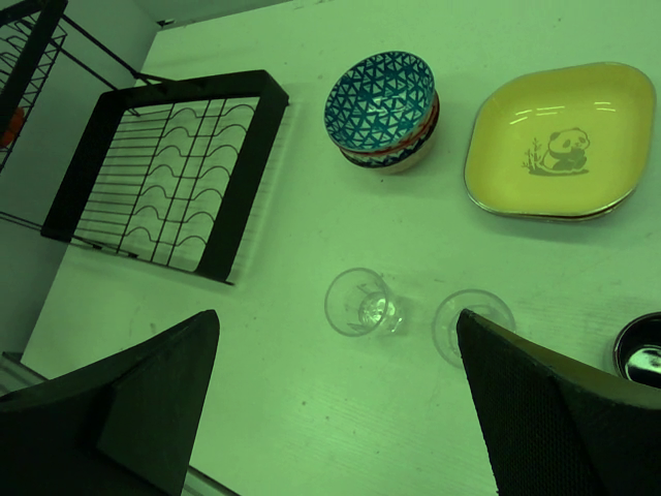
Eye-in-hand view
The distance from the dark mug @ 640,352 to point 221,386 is 428 mm.
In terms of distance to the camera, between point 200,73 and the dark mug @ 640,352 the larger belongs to point 200,73.
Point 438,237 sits 424 mm from the camera.
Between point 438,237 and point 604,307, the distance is 160 mm.
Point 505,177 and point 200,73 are 581 mm apart.
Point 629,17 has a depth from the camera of 401 mm.
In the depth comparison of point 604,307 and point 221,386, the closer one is point 604,307.
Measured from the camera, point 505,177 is 395 mm away.
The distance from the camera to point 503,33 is 461 mm.
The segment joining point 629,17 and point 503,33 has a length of 119 mm.
